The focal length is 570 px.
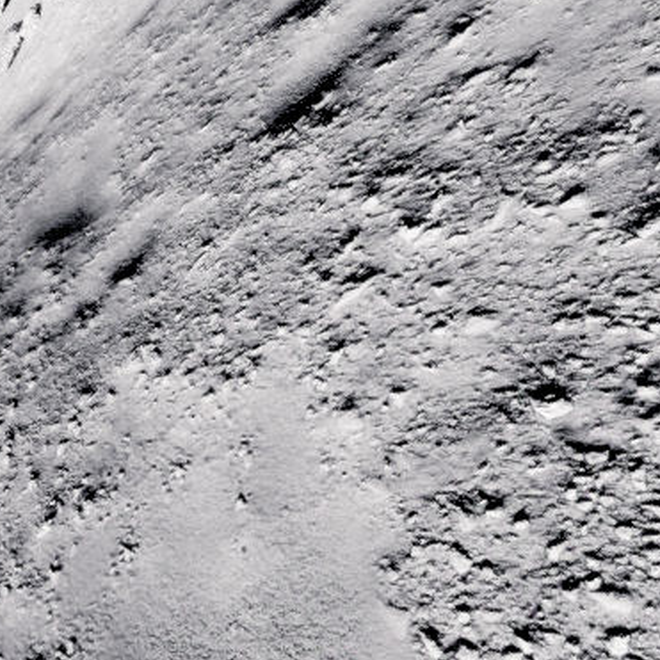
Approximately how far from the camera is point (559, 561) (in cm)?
135

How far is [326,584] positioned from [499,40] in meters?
2.21

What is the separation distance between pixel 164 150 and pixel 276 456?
9.14 ft

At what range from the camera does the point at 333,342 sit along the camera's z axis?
211cm

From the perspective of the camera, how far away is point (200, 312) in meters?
2.70

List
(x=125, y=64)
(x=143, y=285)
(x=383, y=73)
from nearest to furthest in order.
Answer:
(x=383, y=73)
(x=143, y=285)
(x=125, y=64)

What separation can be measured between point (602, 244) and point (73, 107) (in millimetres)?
5992

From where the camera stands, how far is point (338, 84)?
9.98 feet

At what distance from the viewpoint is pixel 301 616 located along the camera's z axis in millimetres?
1611

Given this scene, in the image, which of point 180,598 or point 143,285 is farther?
point 143,285

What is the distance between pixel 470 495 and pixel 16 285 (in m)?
4.05

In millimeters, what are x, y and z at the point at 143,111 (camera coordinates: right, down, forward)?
(-1540, -1773, 4613)

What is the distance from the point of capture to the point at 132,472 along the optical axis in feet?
7.75

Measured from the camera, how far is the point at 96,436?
2.65 metres

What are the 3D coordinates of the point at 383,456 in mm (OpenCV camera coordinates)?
(156, 391, 1748)

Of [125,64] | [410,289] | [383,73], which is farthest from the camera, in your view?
[125,64]

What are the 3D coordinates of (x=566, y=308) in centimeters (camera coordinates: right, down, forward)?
(66, -5, 169)

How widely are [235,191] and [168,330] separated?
2.84 ft

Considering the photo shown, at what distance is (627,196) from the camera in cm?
177

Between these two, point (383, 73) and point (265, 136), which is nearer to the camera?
point (383, 73)

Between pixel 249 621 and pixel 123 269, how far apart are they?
2354 millimetres

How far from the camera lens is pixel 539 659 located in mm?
1270

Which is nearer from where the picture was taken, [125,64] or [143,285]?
[143,285]
